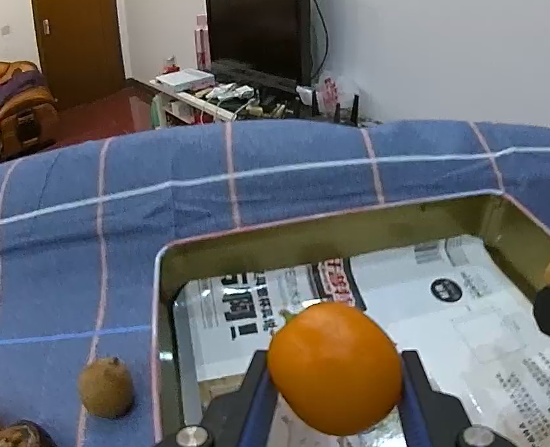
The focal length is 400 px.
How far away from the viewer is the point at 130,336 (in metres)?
0.20

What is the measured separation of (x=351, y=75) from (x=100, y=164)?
1.35 meters

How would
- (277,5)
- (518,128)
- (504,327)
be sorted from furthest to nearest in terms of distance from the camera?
(277,5) > (518,128) > (504,327)

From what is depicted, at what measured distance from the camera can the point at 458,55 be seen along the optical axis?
102.8 cm

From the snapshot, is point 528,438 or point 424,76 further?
point 424,76

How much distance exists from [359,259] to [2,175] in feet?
0.90

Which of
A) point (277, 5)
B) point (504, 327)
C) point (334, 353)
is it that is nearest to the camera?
point (334, 353)

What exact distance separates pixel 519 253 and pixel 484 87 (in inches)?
39.46

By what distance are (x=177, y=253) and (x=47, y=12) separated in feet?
13.91

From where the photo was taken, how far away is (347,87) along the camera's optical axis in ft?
4.77

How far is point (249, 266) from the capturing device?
21.4 centimetres

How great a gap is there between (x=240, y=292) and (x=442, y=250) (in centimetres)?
12.6

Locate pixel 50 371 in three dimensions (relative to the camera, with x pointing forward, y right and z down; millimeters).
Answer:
(184, -127, 76)

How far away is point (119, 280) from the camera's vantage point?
0.23 meters

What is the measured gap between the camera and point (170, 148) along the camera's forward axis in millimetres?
257

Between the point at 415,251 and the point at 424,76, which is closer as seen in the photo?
the point at 415,251

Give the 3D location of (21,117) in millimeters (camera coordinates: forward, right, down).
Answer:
(2537, -1971, -844)

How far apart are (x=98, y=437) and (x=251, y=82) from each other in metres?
1.68

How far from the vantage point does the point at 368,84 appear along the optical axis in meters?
1.38

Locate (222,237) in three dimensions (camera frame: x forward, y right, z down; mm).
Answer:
(198, -26, 7)

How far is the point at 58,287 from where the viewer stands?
0.23 m

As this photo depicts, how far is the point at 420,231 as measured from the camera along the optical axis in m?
0.22

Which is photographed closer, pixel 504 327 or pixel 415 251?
pixel 504 327
